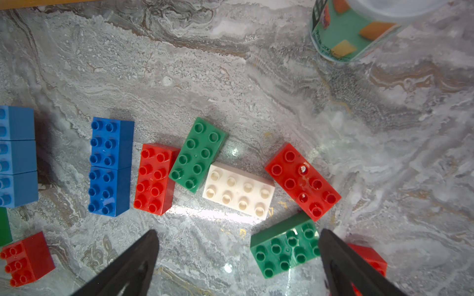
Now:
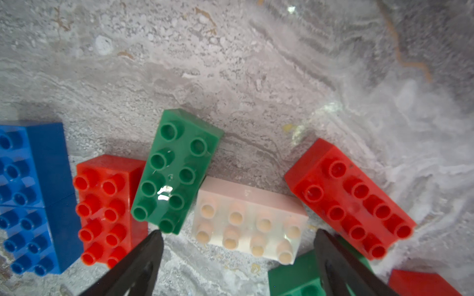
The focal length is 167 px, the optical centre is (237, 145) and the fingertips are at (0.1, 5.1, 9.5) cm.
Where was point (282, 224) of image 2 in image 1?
[258, 188]
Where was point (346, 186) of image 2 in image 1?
[296, 168]
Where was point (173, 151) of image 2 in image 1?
[199, 139]
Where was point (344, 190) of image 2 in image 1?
[295, 169]
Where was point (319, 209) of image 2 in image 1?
[280, 181]
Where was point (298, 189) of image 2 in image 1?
[268, 167]
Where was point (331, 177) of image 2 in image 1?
[286, 160]
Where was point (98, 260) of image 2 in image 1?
[143, 205]
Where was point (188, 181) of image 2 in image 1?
[205, 157]
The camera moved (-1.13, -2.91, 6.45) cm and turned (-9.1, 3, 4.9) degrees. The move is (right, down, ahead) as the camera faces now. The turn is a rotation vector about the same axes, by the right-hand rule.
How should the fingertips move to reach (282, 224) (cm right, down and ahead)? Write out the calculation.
Match in image 1: (258, 188)
Lens distortion: small
Without the rotation = (258, 188) rotated by (9.1, -3, -4.9) degrees = (251, 159)
Shift in y = 159 - 224 = -65 px
Pixels from centre = 159 - 145 = 14 px
Depth = (focal length · move down - pixels from centre · move ahead) / shift = (167 · (-2.91) - 14 · 6.45) / (-65) = (-485.97 - 90.3) / (-65) = -576.27 / (-65) = 8.9 cm
Right of the camera ≈ 2.4 cm
Down from the camera ≈ 3.9 cm
Offset = (right, down, depth) - fingertips = (2.4, 3.9, 8.9) - (0.1, 5.1, 9.5) = (2.3, -1.2, -0.6) cm
Would closing now pinch that exact spot? maybe
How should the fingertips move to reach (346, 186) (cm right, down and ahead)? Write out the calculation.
Match in image 1: (296, 168)
Lens distortion: small
Without the rotation = (296, 168) rotated by (9.1, -3, -4.9) degrees = (287, 137)
Shift in x = 287 - 346 = -59 px
Pixels from centre = 287 - 237 = 50 px
Depth = (focal length · move right - pixels from centre · move ahead) / shift = (167 · (-1.13) - 50 · 6.45) / (-59) = (-188.71 - 322.5) / (-59) = -511.21 / (-59) = 8.7 cm
Right of the camera = (x - centre x) · depth / focal length = (346 - 237) · 8.7 / 167 = 5.7 cm
Down from the camera = (y - centre y) · depth / focal length = (186 - 145) · 8.7 / 167 = 2.1 cm
Offset = (right, down, depth) - fingertips = (5.7, 2.1, 8.7) - (0.1, 5.1, 9.5) = (5.6, -3.0, -0.8) cm
Would closing now pinch that exact spot? no
